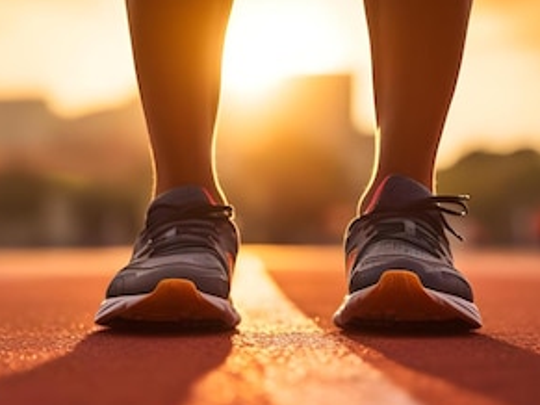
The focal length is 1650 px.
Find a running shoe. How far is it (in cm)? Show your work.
Pixel: (405, 262)
Edges: (399, 177), (409, 327)
Apparent size = sqrt((409 - 399)**2 + (327 - 177)**2) = 150 px
Actual size ~ 11.5 cm
Distance = focal length * actual size / apparent size = 1650 * 11.5 / 150 = 126.5 cm
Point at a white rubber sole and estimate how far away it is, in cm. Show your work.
Pixel: (405, 307)
Edges: (342, 303), (479, 313)
Apparent size = sqrt((479 - 342)**2 + (313 - 303)**2) = 137 px
Actual size ~ 10.3 cm
Distance = focal length * actual size / apparent size = 1650 * 10.3 / 137 = 124.1 cm
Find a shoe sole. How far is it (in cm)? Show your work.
Pixel: (167, 309)
Edges: (99, 309), (234, 309)
Apparent size = 234 - 99 = 135 px
Actual size ~ 10.2 cm
Distance = focal length * actual size / apparent size = 1650 * 10.2 / 135 = 124.7 cm
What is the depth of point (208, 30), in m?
1.368
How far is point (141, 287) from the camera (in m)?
1.245
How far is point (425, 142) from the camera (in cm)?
135.0
